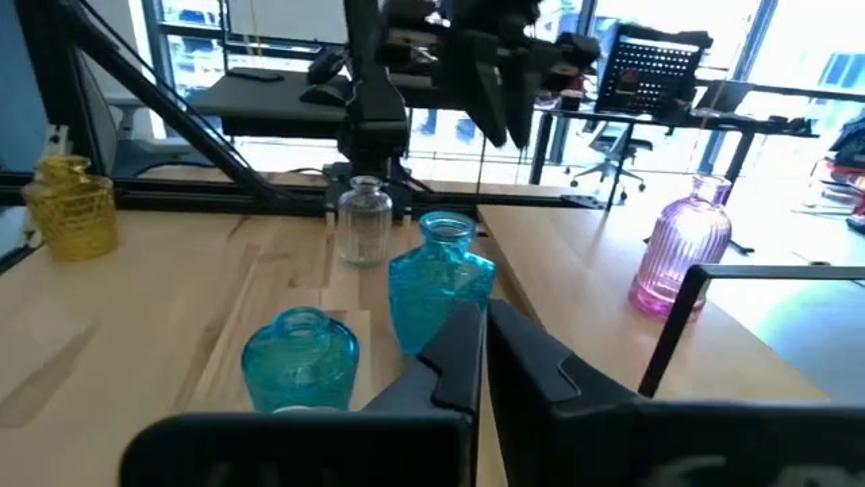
> gripper-frame offset to the blue vase at column 302, row 352? Give it in centimeters.
9.4 cm left, then 9.7 cm down, then 12.7 cm forward.
> From the tips of the fingers, how far forward along the approach axis is the pink vase at column 689, row 241? Give it in centimeters.
25.5 cm.
> I need to line up with the pink vase at column 689, row 241. How far sideways? Give it in centimeters.
20.3 cm right.
